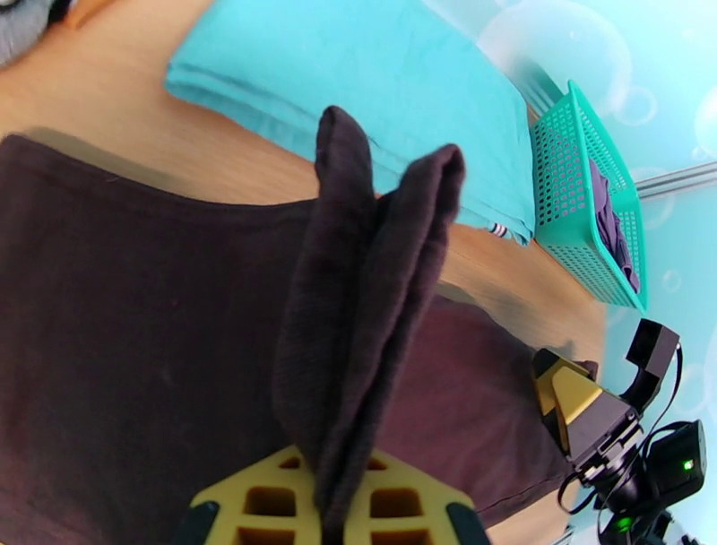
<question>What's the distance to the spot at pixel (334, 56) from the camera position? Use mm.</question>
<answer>264</answer>
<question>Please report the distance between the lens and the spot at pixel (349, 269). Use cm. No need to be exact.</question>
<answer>7</answer>
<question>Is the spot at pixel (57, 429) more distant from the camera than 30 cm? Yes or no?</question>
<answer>no</answer>
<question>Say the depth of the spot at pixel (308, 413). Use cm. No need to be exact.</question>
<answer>7</answer>
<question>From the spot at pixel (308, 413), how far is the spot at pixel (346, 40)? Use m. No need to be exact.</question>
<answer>0.31</answer>
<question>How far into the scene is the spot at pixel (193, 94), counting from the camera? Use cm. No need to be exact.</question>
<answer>22</answer>
